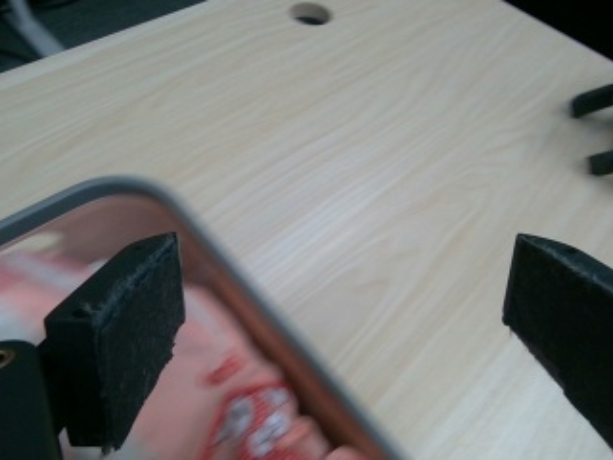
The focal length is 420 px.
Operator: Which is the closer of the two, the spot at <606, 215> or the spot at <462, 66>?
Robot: the spot at <606, 215>
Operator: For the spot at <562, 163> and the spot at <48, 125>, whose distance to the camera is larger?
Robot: the spot at <562, 163>
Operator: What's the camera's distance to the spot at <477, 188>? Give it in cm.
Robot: 36.4 cm
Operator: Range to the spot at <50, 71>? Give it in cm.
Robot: 37.0 cm
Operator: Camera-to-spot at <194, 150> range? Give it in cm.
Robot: 34.3 cm
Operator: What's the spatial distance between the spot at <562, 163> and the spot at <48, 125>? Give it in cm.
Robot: 46.2 cm
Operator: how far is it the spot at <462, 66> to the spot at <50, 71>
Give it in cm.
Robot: 41.8 cm
